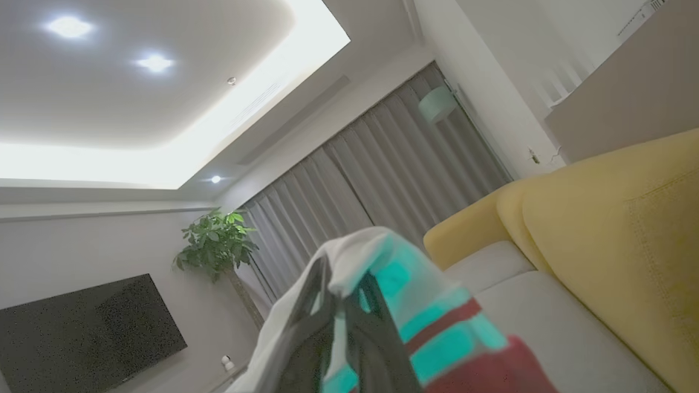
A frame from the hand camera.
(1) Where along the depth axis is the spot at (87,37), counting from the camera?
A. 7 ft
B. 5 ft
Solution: A
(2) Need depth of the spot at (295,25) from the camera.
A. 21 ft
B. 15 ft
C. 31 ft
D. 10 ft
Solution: D
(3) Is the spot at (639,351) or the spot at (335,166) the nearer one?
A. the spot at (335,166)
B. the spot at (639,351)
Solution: B
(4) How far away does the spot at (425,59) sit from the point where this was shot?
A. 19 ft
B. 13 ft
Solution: B
